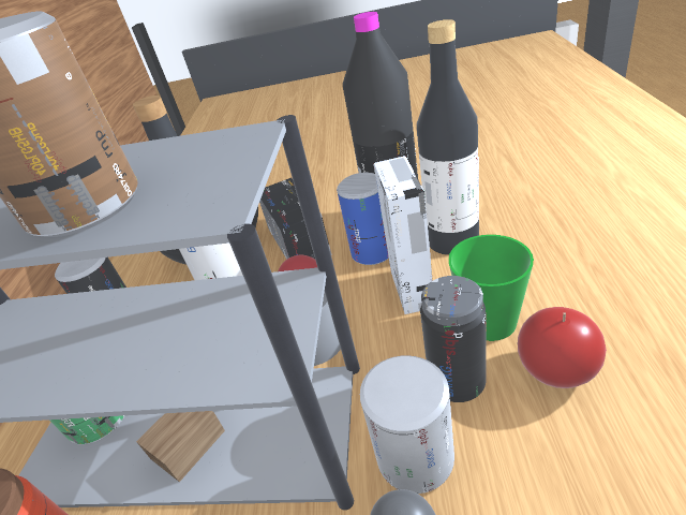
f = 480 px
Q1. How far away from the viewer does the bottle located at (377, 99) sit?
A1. roughly 61.2 centimeters

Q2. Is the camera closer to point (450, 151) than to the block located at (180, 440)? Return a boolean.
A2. false

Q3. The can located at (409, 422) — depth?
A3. roughly 36.9 centimeters

